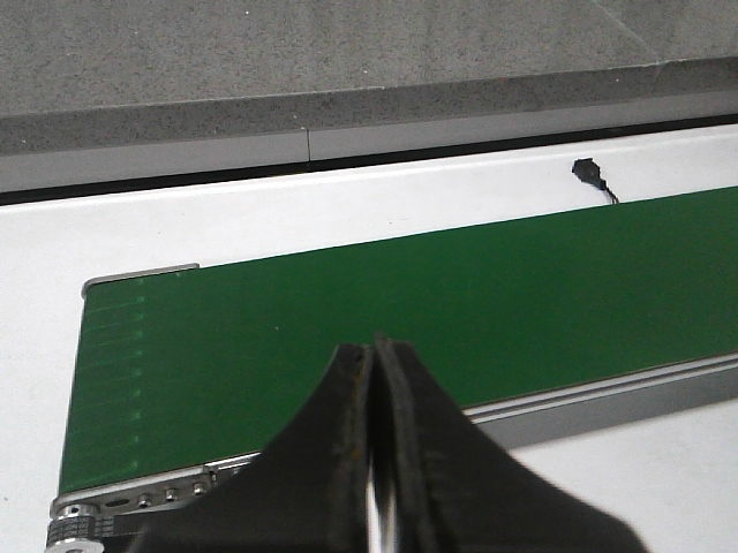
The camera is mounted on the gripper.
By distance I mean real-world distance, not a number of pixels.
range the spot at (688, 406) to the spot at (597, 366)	4.3 inches
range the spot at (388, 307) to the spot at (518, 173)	11.4 inches
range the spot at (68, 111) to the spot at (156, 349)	10.5 inches
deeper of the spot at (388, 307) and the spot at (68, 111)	the spot at (68, 111)
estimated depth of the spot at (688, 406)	16.2 inches
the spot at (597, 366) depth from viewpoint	14.1 inches
